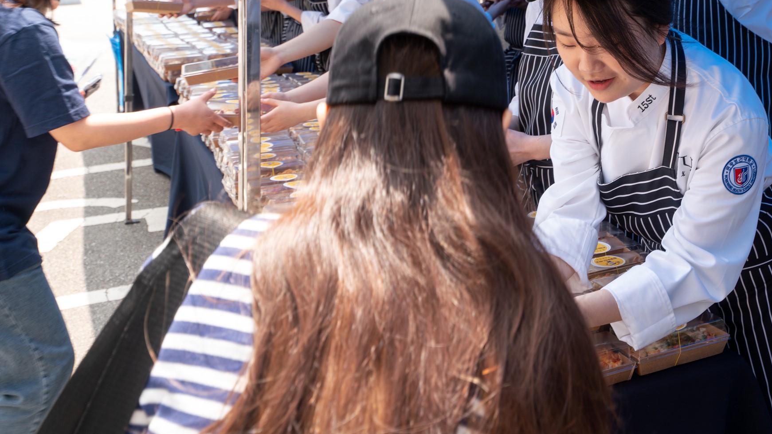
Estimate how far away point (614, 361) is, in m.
1.264
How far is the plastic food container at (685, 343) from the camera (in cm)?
132.3
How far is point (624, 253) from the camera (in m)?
1.529
